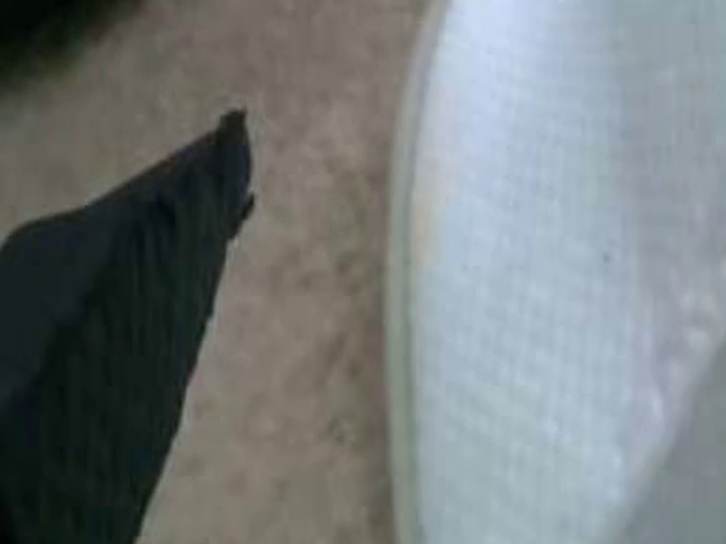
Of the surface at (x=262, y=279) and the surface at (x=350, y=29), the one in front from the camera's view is the surface at (x=262, y=279).
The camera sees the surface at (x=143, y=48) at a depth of 26.2cm.
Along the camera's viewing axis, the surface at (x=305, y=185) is 19.9cm out.
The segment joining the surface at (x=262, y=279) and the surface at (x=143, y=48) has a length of 9.5cm.
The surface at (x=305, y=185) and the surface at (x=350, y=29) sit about 3.8cm from each other.
